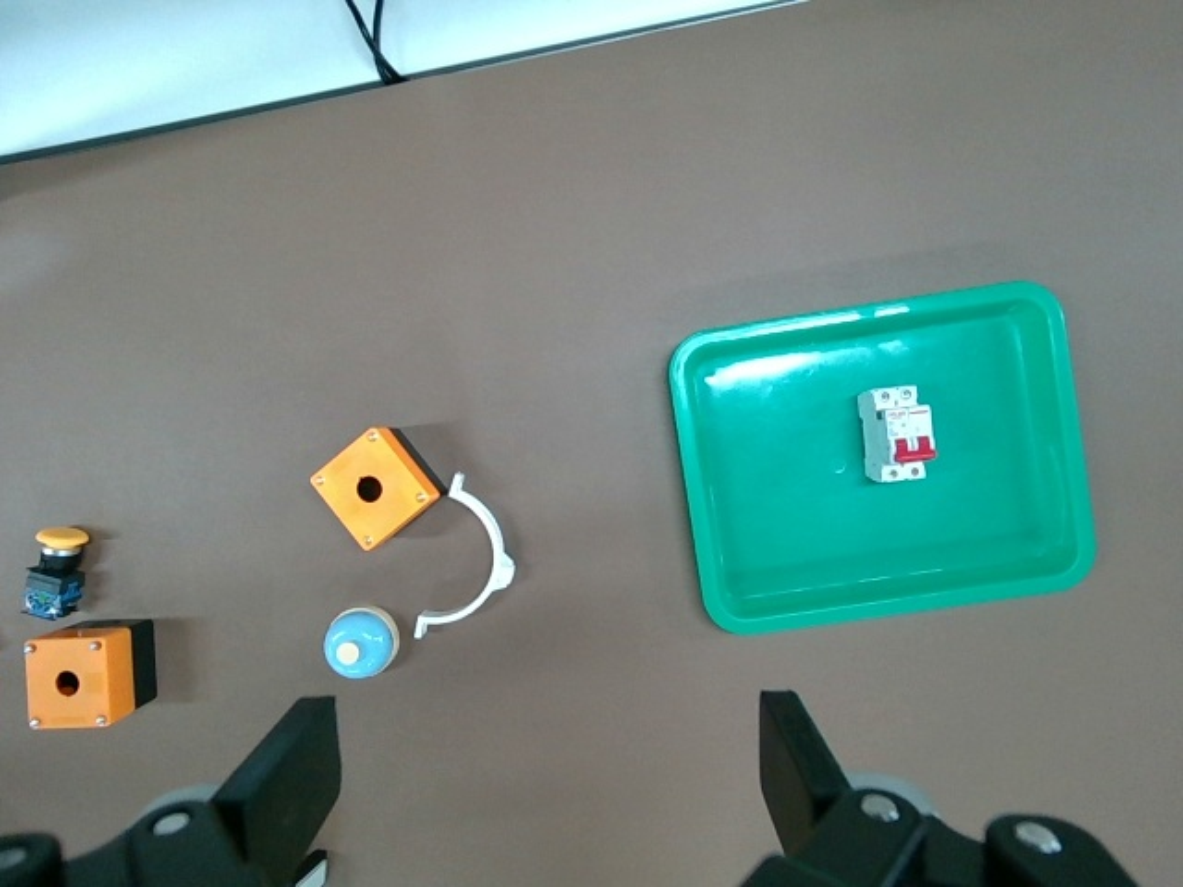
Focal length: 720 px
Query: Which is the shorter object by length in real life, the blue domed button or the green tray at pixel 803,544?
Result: The blue domed button
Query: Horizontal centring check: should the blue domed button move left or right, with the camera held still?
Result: Right
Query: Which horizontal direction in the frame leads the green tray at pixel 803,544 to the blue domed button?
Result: Left
